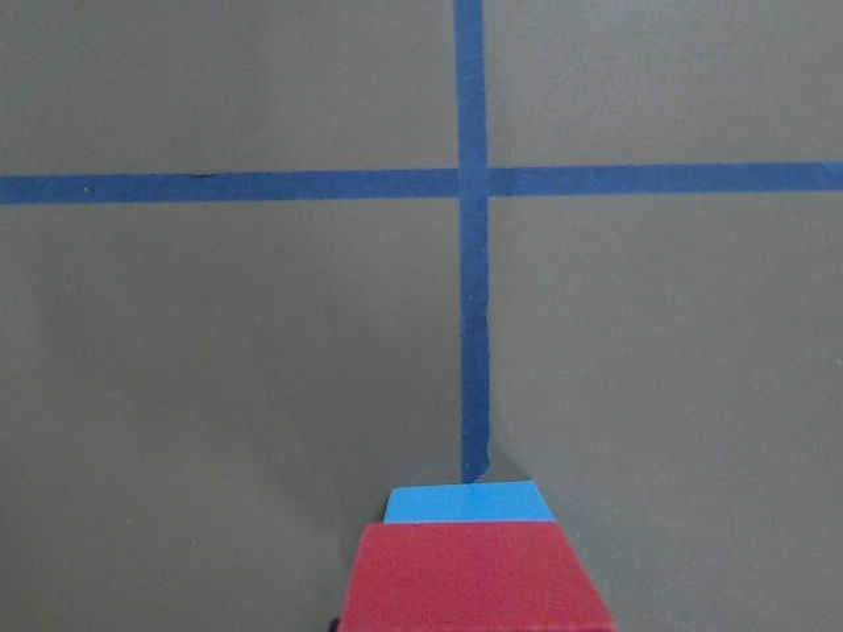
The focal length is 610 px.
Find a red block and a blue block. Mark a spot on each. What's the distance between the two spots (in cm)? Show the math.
Red block: at (477, 577), depth ≈ 13.5 cm
Blue block: at (466, 500), depth ≈ 19.7 cm
Offset in the image plane ≈ 0.3 cm
Depth offset = 19.7 - 13.5 = 6.2 cm
Total distance = √(offset in the image plane² + depth offset²) = √(0.3² + 6.2²) = 6.2 cm
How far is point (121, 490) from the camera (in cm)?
21.7
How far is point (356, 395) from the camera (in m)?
0.215
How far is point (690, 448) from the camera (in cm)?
21.3
